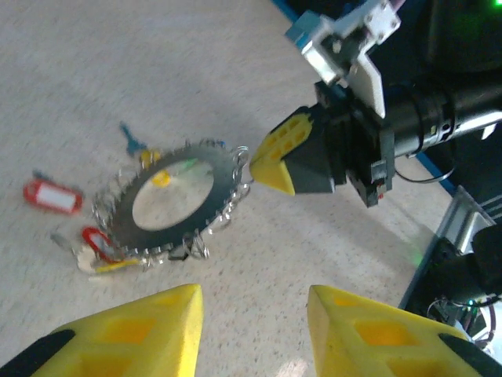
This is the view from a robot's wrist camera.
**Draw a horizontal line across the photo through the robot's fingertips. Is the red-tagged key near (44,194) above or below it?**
The red-tagged key near (44,194) appears above the robot's fingertips in the photo.

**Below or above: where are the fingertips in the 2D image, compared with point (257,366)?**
The fingertips appear above point (257,366) in the 2D image.

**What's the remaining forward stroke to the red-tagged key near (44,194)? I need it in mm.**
180 mm forward.

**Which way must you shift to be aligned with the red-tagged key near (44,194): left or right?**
Left, judging by the image.

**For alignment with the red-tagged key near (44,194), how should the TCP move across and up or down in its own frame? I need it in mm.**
Go 199 mm left and 62 mm down.

